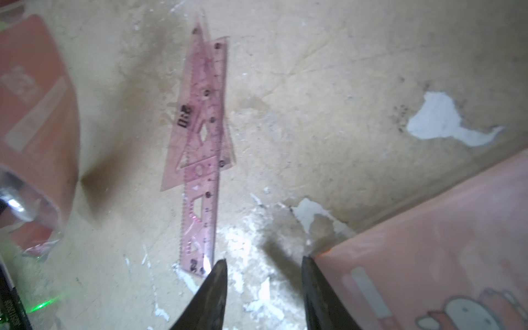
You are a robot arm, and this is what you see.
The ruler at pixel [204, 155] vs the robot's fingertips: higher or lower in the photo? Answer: higher
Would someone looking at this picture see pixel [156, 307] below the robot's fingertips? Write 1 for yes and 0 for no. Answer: 1
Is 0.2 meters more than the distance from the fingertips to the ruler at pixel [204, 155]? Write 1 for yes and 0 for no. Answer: 1
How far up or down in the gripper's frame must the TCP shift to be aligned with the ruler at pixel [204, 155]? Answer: up by 0.033 meters
